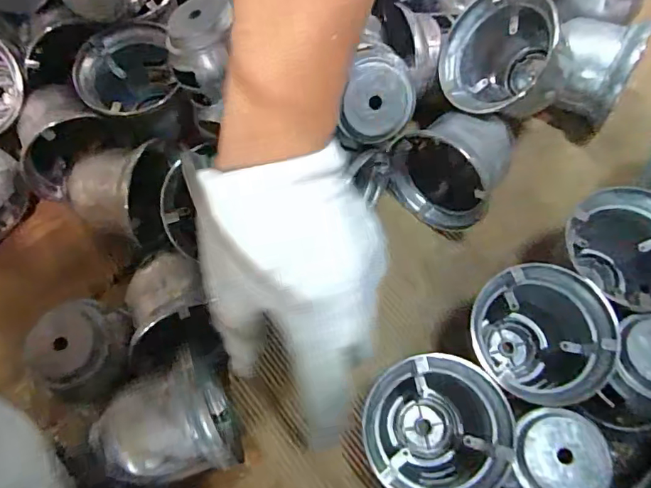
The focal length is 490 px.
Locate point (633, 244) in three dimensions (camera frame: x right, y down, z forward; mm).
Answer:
(240, 1, 391)

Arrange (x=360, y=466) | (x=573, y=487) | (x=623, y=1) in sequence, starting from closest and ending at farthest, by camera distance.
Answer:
(x=573, y=487) < (x=360, y=466) < (x=623, y=1)

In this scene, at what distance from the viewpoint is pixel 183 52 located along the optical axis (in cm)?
35.4

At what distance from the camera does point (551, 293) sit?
384mm

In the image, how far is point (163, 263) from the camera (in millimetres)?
353

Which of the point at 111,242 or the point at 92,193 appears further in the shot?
the point at 111,242

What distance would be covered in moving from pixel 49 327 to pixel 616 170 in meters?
0.488

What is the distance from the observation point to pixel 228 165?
0.753 ft

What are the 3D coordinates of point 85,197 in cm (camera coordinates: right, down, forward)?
(-19.1, -3.7, 38.2)

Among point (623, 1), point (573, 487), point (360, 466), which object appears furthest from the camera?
point (623, 1)

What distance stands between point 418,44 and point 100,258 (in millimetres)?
323

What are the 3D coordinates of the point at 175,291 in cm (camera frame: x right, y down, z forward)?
(-10.5, 3.3, 33.4)

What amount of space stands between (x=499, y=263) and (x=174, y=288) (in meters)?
0.275

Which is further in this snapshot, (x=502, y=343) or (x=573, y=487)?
(x=502, y=343)

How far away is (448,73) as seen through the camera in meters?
0.420

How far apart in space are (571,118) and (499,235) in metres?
0.160

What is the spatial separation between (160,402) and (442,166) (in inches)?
12.05

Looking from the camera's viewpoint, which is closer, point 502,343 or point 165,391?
point 165,391

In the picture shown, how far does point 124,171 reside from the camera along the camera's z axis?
36.5 centimetres

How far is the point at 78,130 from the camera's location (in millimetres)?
440

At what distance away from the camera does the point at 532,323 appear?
39.7cm

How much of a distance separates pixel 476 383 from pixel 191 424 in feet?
0.613

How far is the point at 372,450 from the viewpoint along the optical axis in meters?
0.315
